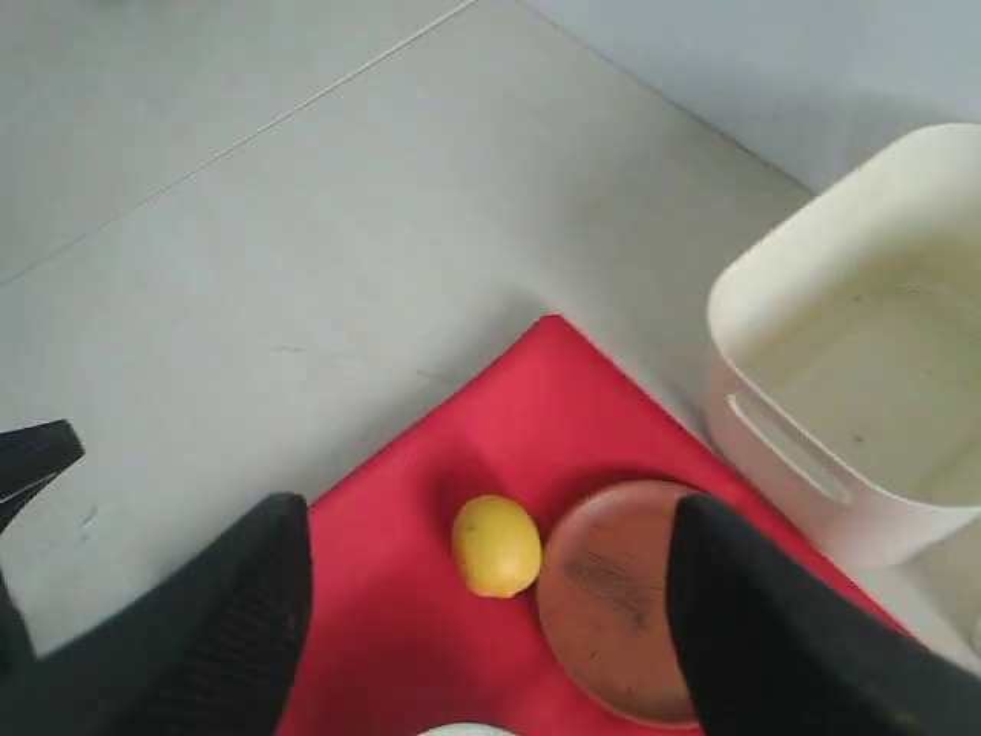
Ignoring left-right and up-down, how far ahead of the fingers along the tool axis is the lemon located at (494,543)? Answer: roughly 0.298 m
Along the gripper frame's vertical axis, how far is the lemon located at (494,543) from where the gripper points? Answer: down 0.212 m
